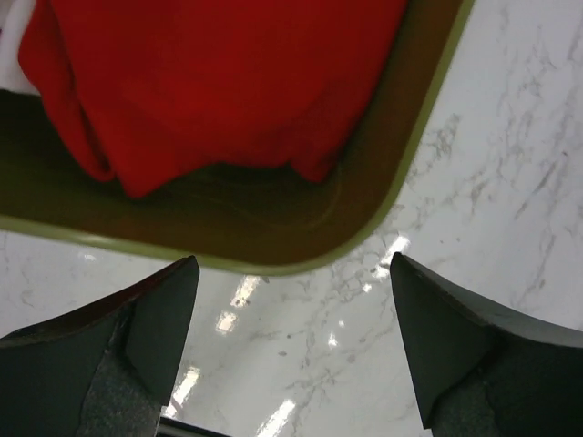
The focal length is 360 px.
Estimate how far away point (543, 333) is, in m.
0.072
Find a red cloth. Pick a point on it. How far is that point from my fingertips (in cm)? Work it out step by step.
Where the fingertips would meet: at (292, 264), depth: about 14.9 cm
Red cloth: at (158, 90), depth: about 20.0 cm
Forward = object depth - fingertip depth = 20.0 - 14.9 = 5.1 cm
Right of the fingertips: about -7.6 cm
Down from the fingertips: about -9.1 cm
Total distance = sqrt(forward^2 + right^2 + down^2) = sqrt(5.1^2 + (-7.6)^2 + (-9.1)^2) = 12.9 cm
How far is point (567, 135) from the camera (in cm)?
42.4
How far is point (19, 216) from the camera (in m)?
0.173
